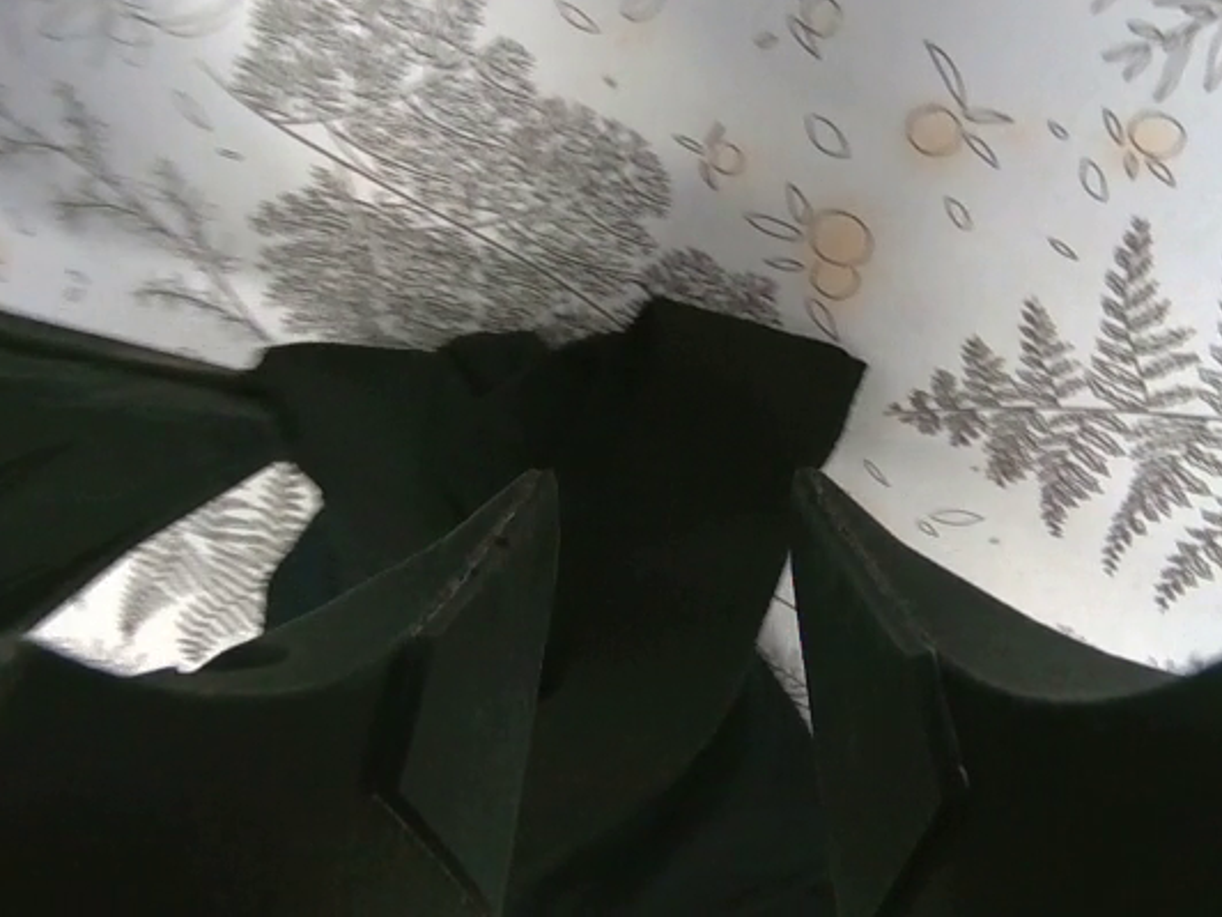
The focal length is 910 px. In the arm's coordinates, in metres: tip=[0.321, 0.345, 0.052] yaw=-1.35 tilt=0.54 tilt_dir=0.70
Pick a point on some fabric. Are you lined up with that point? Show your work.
Fabric: pixel (1014, 106)
Where the gripper would land: (709, 427)
Offset right in the image ~ 0.048 m
Offset up in the image ~ 0.059 m
Image right, in the arm's axes = (cos(yaw), sin(yaw)) = (cos(-1.35), sin(-1.35)) = (0.219, -0.976)
Image up, in the arm's axes = (-sin(yaw), cos(yaw)) = (0.976, 0.219)
Move = offset right * image right + offset up * image up = 0.048 * (0.219, -0.976) + 0.059 * (0.976, 0.219) = (0.068, -0.034) m
New position = tip + move = (0.321, 0.345) + (0.068, -0.034) = (0.389, 0.311) m
Length of the move = sqrt(0.068**2 + (-0.034)**2) = 0.076 m
Lined up (within 0.02 m)? 0.076 >= 0.02, so no
